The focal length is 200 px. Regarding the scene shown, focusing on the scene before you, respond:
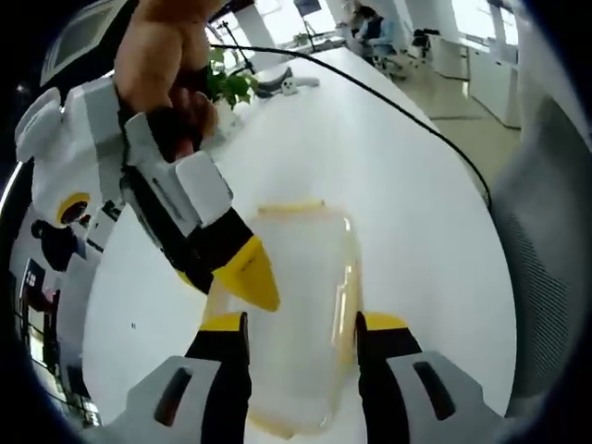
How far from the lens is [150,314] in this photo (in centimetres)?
24.8

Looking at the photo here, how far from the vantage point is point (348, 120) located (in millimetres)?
354

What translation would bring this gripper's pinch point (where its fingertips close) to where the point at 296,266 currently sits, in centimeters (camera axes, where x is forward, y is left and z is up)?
(9.3, 0.3, 0.1)

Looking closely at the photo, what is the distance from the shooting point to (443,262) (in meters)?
0.160

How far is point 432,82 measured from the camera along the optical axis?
178.9 centimetres

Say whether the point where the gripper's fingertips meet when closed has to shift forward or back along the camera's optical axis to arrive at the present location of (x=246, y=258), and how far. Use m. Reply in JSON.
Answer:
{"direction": "back", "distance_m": 0.031}

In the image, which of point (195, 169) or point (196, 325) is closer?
point (195, 169)

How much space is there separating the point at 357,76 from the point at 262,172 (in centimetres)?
52.0

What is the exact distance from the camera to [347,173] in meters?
0.272

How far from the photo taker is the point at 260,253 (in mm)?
99

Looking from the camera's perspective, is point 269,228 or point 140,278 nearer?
point 269,228

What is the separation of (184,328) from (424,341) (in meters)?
0.294

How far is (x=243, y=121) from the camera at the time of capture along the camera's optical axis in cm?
55.6

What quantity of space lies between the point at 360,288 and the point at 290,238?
0.106 meters

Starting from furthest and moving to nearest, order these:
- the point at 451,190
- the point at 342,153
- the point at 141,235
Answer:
the point at 141,235 > the point at 342,153 > the point at 451,190

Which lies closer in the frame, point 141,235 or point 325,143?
point 325,143

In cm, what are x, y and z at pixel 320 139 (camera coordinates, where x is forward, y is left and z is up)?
(34.4, -3.7, 15.6)

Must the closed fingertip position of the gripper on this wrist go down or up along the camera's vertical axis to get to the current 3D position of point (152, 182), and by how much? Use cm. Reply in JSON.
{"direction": "up", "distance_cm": 6.9}

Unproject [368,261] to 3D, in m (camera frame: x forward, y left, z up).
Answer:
(0.193, -0.070, -0.040)

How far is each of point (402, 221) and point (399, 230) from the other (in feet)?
0.043

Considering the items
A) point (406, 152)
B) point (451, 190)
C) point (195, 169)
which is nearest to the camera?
point (195, 169)

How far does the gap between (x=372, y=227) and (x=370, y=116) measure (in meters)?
0.267

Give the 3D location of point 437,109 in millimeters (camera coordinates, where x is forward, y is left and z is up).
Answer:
(1422, -1423, 1181)

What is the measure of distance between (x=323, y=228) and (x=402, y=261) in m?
0.101

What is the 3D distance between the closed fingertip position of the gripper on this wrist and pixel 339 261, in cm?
9.2

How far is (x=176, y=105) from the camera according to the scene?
0.087 meters

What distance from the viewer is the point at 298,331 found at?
175mm
